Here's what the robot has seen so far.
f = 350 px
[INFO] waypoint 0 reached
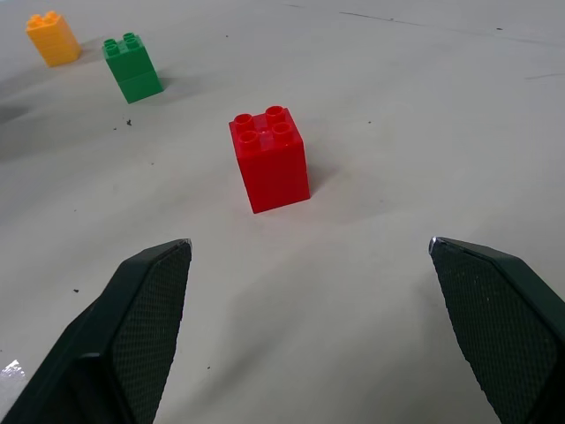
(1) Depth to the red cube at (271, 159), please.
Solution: 156 mm
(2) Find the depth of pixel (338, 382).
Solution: 110 mm
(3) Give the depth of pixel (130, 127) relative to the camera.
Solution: 251 mm
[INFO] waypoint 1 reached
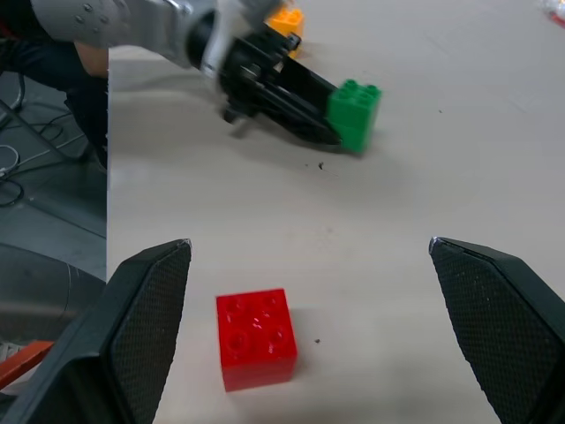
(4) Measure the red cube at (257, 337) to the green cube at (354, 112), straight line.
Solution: 181 mm
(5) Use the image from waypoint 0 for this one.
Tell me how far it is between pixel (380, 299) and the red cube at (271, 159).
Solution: 74 mm
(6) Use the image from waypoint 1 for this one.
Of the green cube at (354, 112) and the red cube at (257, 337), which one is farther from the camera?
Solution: The green cube
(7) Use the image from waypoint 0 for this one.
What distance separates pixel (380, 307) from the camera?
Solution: 124 mm
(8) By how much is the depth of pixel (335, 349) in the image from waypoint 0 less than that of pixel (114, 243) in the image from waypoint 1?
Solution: 90 mm
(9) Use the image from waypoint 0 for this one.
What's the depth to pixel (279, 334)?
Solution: 127 mm
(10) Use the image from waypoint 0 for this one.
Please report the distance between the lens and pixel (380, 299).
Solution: 127 mm
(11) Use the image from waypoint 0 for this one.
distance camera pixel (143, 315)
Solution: 67 mm
